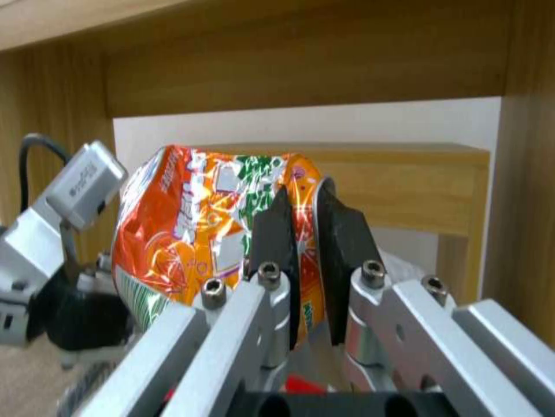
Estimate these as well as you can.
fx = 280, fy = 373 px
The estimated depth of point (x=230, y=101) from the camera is 90.6 centimetres.
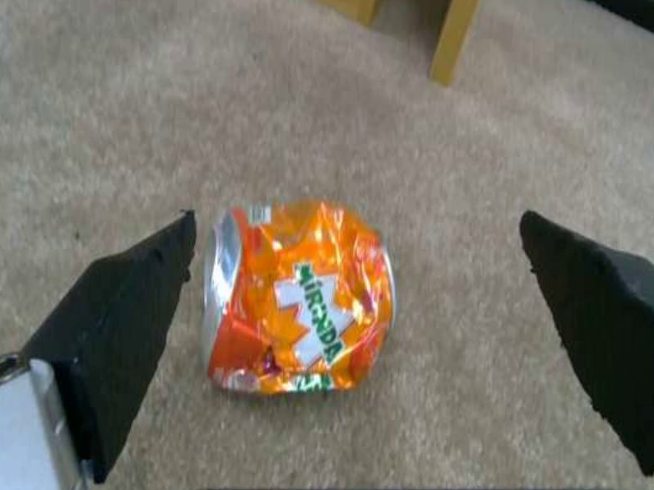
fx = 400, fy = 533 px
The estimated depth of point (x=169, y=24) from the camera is 40.3 centimetres.
